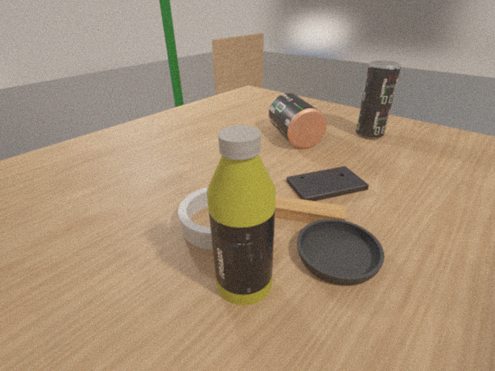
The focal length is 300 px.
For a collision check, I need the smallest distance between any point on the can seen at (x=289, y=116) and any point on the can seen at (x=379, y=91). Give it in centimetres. approx. 8.3 centimetres
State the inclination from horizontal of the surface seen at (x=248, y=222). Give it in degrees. approx. 90 deg
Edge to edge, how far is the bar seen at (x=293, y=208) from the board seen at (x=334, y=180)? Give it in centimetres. approx. 1.4 centimetres
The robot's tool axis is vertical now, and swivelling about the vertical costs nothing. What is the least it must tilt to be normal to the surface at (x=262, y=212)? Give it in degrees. approx. 90 deg
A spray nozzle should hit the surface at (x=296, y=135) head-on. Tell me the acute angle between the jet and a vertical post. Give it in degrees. approx. 90 deg
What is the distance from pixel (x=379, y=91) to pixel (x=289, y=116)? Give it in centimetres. approx. 16.4 centimetres
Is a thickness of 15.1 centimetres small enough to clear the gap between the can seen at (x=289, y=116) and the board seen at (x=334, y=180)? no
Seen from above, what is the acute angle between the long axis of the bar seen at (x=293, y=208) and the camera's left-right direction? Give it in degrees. approx. 16 deg
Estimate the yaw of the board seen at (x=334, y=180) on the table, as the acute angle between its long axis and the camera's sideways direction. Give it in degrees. approx. 18 deg
